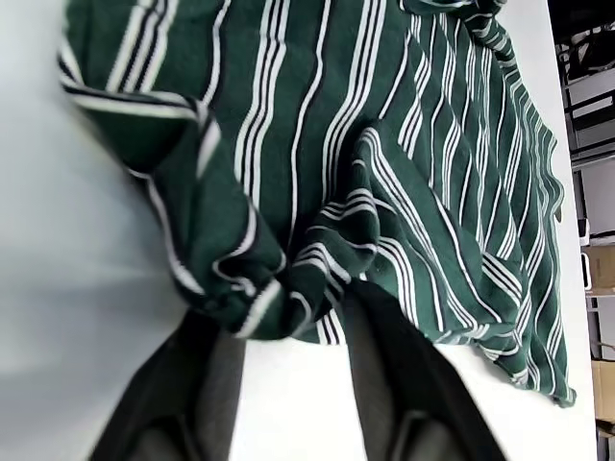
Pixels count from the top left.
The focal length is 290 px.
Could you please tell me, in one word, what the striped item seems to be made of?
Fabric

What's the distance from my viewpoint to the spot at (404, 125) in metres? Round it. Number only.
0.16

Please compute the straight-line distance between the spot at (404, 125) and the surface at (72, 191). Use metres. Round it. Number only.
0.15

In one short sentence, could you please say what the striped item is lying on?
The striped item is lying on a white surface.

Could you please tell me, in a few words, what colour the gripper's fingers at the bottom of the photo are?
Black or dark grey

